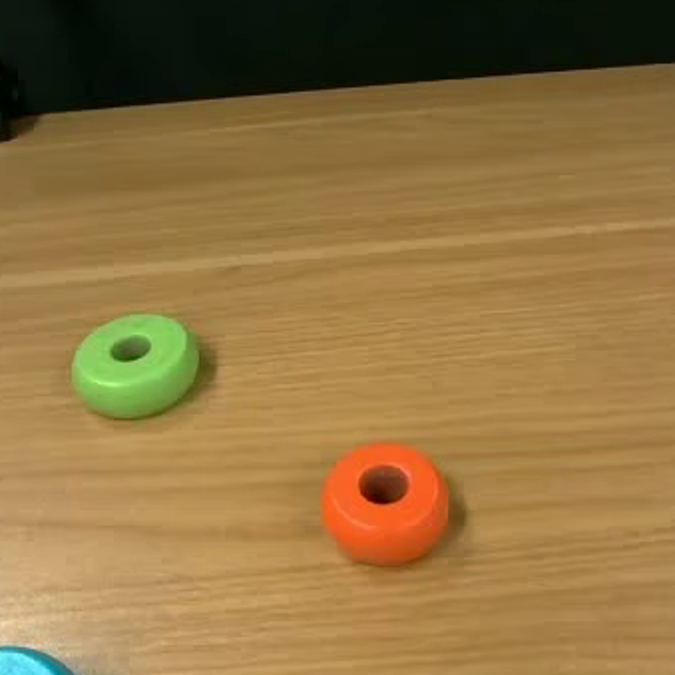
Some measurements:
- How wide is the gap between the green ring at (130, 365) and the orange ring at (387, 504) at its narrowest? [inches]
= 3.3
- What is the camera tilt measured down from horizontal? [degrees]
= 39
